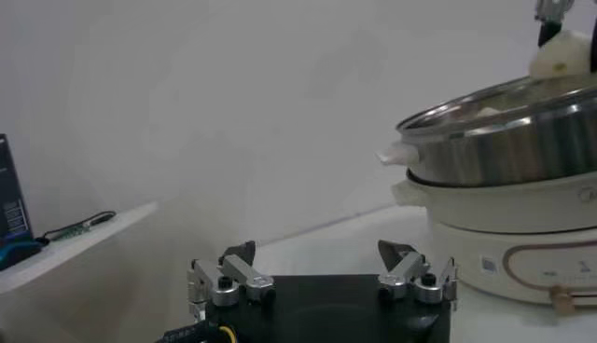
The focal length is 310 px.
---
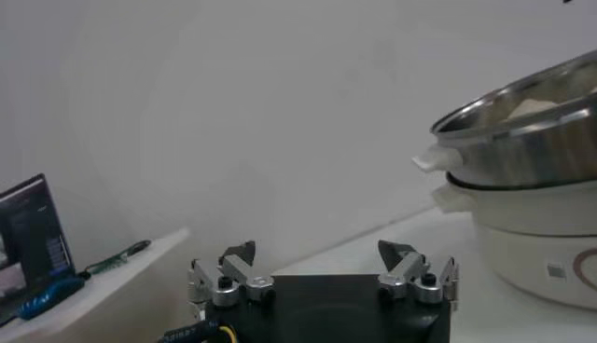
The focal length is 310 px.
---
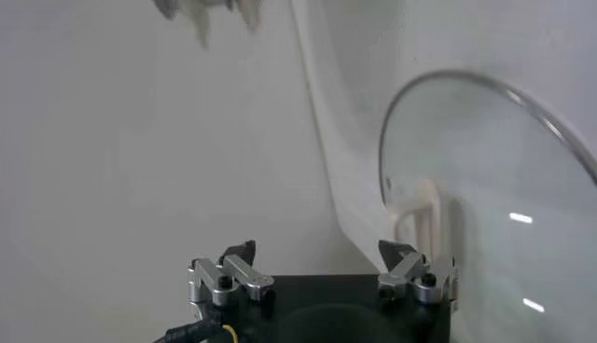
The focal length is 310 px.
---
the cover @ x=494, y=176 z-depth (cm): 23.0
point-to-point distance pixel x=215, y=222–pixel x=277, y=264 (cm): 17.6
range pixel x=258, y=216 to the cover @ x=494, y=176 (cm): 52.9
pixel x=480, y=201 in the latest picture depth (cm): 25.1
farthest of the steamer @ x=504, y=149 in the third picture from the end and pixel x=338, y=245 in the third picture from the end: pixel x=338, y=245 in the third picture from the end
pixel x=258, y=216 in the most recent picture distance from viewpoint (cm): 69.0
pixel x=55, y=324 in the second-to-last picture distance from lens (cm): 38.5
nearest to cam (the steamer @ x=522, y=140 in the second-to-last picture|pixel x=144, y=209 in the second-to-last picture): steamer @ x=522, y=140 in the second-to-last picture
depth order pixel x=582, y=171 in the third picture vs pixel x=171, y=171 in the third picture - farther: pixel x=171, y=171 in the third picture
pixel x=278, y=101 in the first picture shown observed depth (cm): 72.6
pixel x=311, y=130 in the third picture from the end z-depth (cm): 73.7
